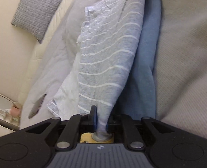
Which of the spot at <192, 134> and the spot at <154, 22> is the camera farther from?
Answer:
the spot at <154, 22>
camera to the folded blue garment located at <146, 65> distance pls
Give it in cm.
Answer:
11.8 cm
the depth at the spot at <4, 12>? Give it in cm.
Answer:
74.0 cm
Distance of the spot at <2, 60> from the lens? Give it in cm.
Answer:
101.7 cm
Is the spot at <168, 34> located more distant from the camera compared to the spot at <60, 115>? (yes/no)
Answer:
no
Is the spot at <118, 84> more than 6 cm from where the picture was taken? (yes/no)
Answer:
yes
Distance between the folded blue garment located at <146, 65> and the spot at <2, 60> please
Give it in cm.
Answer:
146.3 cm
Calculate the distance from the spot at <192, 134> to the spot at <60, 115>. Give it in cm.
Answer:
24.1 cm
